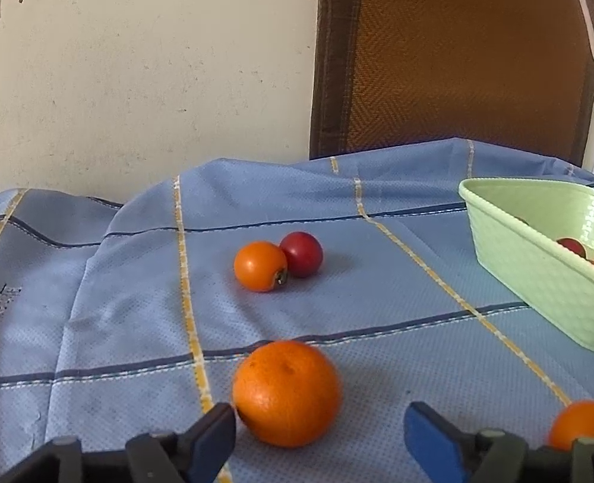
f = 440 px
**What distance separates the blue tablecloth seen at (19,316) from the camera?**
About 0.220 meters

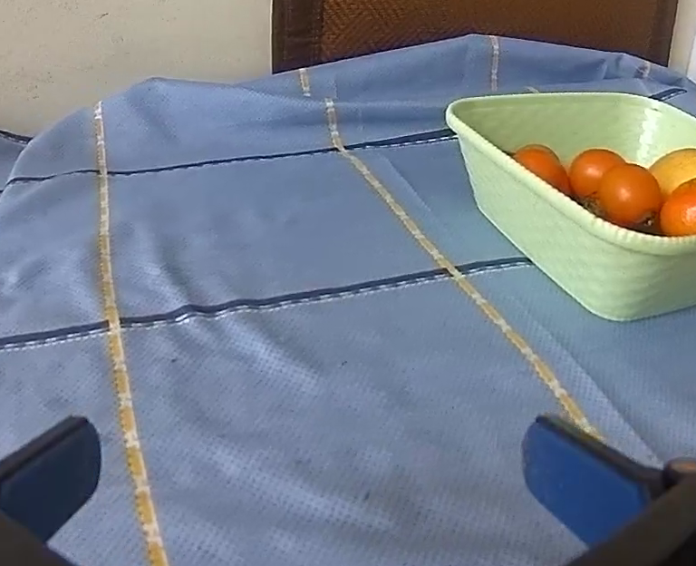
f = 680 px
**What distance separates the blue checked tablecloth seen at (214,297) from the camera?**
About 0.285 meters

